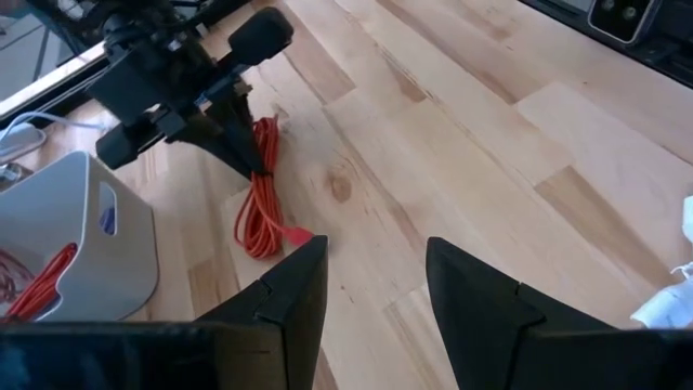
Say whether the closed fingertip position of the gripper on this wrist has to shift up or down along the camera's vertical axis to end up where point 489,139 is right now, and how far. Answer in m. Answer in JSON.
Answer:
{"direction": "up", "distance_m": 0.066}

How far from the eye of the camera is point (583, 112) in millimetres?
264

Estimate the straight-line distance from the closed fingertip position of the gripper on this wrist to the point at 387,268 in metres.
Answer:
0.145

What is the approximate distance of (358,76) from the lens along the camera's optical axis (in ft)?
1.212

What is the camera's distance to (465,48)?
0.340 meters

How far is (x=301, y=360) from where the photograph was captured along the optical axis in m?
0.076

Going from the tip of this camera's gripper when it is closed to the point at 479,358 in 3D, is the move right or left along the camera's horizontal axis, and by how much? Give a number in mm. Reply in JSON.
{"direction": "right", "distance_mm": 17}

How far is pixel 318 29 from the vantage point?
17.44 inches

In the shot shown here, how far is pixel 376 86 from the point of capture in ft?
1.160

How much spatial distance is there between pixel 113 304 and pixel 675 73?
1.508 feet

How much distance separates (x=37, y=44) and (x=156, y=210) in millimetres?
4425

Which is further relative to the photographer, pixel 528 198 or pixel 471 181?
pixel 471 181

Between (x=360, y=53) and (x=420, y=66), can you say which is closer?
(x=420, y=66)

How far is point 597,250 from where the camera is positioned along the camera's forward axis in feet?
0.695

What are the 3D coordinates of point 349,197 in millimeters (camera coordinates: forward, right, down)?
(293, 0, 0)

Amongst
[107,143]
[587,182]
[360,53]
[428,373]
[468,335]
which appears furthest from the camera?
[360,53]

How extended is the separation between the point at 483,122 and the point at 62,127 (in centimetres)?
60.1

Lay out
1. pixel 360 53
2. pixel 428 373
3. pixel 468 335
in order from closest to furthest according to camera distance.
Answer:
pixel 468 335
pixel 428 373
pixel 360 53

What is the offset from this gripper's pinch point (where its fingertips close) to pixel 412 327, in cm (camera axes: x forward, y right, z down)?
(11.4, 3.0, 6.4)

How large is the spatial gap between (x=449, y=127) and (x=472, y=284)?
243 millimetres

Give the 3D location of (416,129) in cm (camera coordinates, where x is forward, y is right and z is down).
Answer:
(30.7, 5.9, -6.0)

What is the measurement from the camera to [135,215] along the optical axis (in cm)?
33.2

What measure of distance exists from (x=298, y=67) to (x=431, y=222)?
261mm

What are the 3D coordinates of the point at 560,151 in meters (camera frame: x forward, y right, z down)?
(0.253, 0.153, -0.034)

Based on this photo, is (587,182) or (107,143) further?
(107,143)

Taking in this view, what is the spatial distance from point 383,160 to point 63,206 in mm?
313

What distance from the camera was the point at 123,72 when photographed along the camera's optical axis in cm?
22.2
